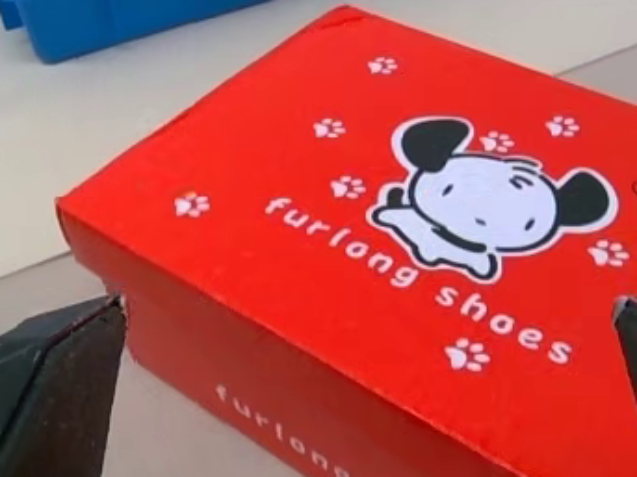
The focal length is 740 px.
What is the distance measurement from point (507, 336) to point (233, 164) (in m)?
0.106

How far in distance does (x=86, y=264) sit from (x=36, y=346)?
0.572 ft

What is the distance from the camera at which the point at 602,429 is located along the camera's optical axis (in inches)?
6.62

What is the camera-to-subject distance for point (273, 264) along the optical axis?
8.25 inches

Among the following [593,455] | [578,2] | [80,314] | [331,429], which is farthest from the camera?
[578,2]

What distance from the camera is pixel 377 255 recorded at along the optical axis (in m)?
0.212

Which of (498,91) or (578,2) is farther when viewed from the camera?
(578,2)

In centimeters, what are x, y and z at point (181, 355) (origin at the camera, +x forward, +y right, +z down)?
(24.8, -4.7, 4.0)

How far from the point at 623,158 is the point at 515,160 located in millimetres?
35

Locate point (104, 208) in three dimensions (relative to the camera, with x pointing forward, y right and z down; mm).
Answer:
(227, -66, -9)

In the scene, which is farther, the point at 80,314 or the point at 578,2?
the point at 578,2

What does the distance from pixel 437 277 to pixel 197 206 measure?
0.252 feet

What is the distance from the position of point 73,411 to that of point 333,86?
8.24 inches

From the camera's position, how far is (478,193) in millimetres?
231

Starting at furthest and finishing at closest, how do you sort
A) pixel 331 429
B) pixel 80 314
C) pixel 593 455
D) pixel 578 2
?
pixel 578 2 → pixel 331 429 → pixel 593 455 → pixel 80 314

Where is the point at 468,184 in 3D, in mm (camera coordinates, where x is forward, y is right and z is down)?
(234, 47, -17)

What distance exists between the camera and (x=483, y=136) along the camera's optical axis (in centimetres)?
25.1

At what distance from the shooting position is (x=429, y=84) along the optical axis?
27.3 centimetres

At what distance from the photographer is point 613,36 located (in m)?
0.458

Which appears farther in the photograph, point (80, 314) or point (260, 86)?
point (260, 86)

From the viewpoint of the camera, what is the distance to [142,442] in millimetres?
258

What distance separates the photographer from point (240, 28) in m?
0.468
